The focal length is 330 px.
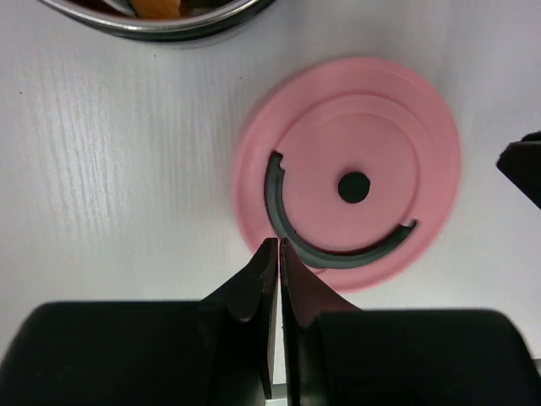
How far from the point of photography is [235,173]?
0.577 ft

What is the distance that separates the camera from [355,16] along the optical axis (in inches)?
6.28

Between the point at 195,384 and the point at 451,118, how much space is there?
0.636ft

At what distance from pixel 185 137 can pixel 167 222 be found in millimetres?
48

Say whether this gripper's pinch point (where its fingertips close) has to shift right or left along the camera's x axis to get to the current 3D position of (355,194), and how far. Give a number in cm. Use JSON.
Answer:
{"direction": "right", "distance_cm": 3.9}

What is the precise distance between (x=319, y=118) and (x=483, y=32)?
10.5cm

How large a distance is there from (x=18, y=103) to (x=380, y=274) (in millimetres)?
200

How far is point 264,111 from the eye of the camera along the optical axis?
164 millimetres

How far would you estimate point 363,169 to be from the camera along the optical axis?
0.527ft

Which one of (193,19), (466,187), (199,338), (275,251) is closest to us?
(199,338)

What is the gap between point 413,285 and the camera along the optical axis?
0.220 metres

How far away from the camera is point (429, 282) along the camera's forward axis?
0.726ft

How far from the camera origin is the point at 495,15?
0.168m

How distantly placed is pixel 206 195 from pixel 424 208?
12.0 centimetres

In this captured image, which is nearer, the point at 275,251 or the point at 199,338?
the point at 199,338

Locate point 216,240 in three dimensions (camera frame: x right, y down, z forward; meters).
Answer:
(-0.033, 0.021, 0.189)

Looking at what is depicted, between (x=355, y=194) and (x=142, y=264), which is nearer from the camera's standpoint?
(x=355, y=194)

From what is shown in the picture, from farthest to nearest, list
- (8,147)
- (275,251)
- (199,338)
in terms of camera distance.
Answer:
(8,147) → (275,251) → (199,338)

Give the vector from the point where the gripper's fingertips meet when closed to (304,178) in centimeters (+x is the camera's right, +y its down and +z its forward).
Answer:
(1.3, -3.1, 0.7)

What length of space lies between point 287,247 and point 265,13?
0.359 ft

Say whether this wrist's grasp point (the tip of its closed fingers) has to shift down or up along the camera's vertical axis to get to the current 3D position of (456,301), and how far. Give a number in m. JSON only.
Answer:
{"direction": "down", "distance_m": 0.050}

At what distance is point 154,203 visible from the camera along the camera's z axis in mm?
177

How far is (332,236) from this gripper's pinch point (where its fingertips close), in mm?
36

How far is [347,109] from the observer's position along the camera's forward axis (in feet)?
0.494

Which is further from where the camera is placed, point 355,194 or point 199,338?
point 355,194

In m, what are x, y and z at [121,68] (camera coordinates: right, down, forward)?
(-0.072, -0.063, 0.153)

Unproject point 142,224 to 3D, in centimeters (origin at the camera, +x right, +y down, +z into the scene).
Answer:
(-7.2, 1.2, 18.0)
